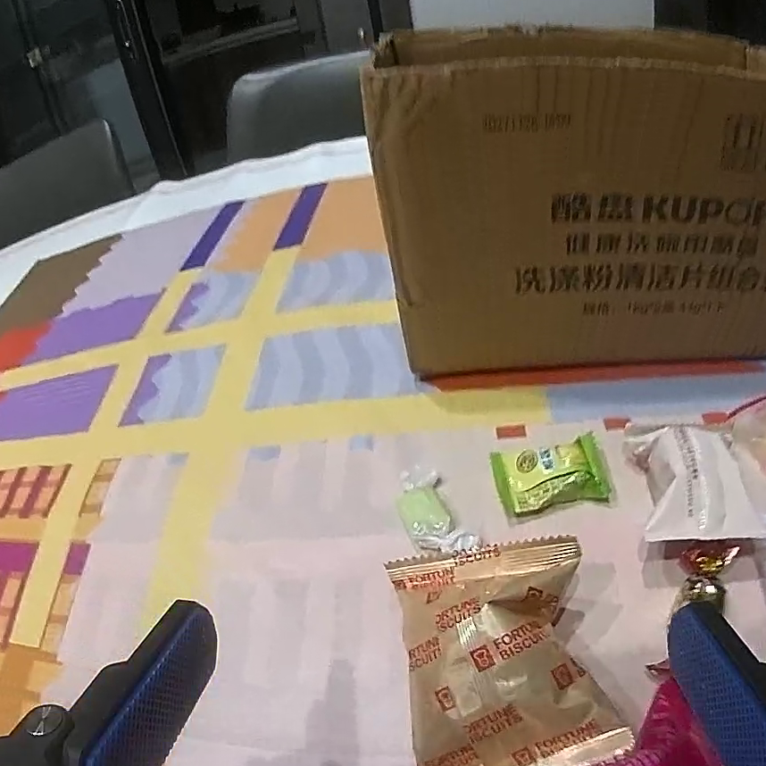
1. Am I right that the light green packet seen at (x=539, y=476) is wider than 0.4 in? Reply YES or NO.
YES
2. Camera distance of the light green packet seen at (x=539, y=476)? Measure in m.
0.218 m
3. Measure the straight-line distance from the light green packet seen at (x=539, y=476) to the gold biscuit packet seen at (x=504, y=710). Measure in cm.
9.9 cm
